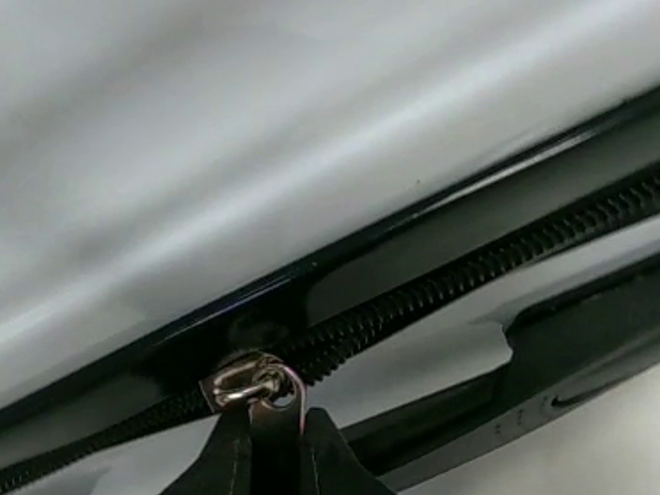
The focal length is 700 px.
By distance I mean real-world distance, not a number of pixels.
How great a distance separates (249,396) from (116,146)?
0.165 feet

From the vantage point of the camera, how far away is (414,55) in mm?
103

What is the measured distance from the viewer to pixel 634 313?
6.06 inches

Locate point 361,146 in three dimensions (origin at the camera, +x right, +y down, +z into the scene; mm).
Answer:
(5, -16, 111)

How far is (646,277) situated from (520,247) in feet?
0.141

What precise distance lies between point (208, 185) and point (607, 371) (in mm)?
105

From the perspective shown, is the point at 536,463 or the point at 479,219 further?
the point at 536,463

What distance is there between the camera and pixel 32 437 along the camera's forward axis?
0.464 ft

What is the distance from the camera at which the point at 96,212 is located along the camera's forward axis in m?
0.111

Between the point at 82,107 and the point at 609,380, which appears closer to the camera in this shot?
the point at 82,107

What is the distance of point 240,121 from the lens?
10.5 centimetres

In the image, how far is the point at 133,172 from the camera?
10.7 cm

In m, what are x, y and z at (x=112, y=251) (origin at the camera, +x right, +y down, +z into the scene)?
(-0.037, 0.001, 0.117)

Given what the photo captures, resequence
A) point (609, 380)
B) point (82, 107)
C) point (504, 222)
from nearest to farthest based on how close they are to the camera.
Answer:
point (82, 107) → point (504, 222) → point (609, 380)

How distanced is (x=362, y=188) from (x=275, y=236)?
0.017 meters

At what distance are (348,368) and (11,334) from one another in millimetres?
67

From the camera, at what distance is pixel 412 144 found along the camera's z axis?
0.112m

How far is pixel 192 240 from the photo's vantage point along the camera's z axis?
0.117 m

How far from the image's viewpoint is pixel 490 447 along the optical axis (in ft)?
0.586

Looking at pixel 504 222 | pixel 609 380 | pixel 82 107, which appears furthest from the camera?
pixel 609 380

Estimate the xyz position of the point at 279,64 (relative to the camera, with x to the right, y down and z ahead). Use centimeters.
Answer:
(-0.7, -2.5, 10.0)

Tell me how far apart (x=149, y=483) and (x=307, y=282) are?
0.249 ft
